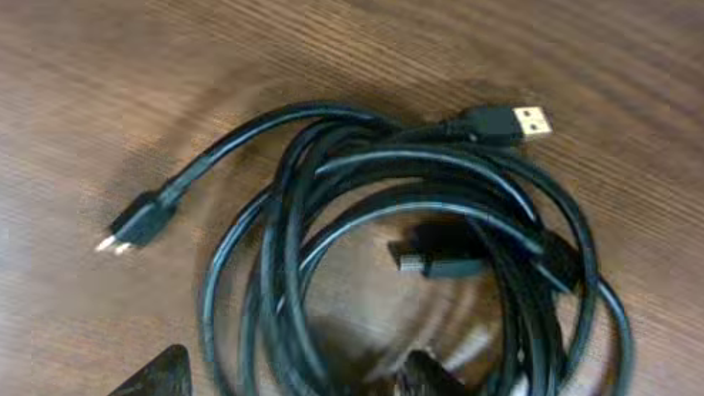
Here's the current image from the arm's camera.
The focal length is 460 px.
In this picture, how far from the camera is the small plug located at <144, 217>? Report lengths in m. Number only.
0.158

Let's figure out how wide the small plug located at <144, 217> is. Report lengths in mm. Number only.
14

